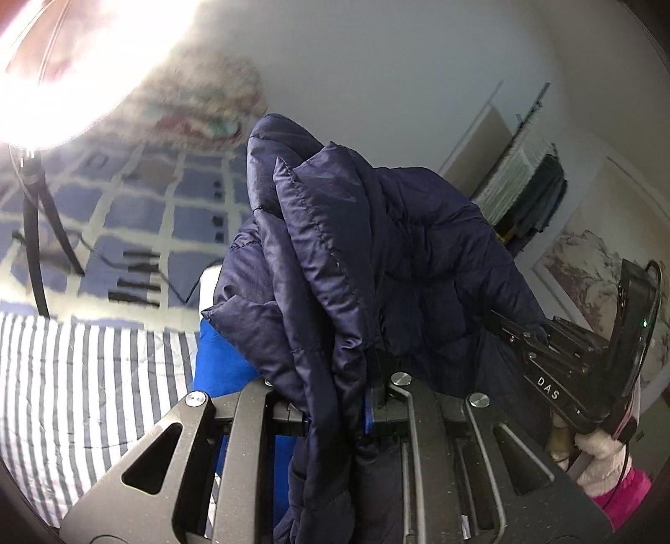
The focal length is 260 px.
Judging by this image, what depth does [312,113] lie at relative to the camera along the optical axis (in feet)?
3.442

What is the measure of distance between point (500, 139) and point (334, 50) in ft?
5.078

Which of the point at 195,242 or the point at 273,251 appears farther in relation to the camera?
the point at 195,242

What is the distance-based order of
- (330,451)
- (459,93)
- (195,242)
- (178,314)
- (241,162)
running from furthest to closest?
1. (459,93)
2. (241,162)
3. (195,242)
4. (178,314)
5. (330,451)

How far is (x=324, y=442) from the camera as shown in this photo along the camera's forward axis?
68mm

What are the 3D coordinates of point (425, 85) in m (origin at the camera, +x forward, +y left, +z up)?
(1.111, -0.500, 0.986)

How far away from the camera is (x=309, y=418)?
6.8 centimetres

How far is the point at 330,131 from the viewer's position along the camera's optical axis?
1.153 meters

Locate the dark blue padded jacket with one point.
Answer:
(360, 234)

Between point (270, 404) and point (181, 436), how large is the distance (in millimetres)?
30

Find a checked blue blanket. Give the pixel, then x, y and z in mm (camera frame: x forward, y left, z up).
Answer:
(126, 209), at (359, 389, 102)

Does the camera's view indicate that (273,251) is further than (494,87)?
No

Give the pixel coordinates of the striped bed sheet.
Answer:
[84, 377]

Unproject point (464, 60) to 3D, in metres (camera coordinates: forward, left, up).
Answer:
(1.023, -0.773, 1.214)

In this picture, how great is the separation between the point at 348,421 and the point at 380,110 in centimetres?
139.8

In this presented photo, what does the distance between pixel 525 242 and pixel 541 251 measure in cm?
86.9

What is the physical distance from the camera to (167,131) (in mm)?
550

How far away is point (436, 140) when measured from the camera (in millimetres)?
1430

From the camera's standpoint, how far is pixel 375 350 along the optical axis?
9.2 cm

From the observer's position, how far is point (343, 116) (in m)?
1.118
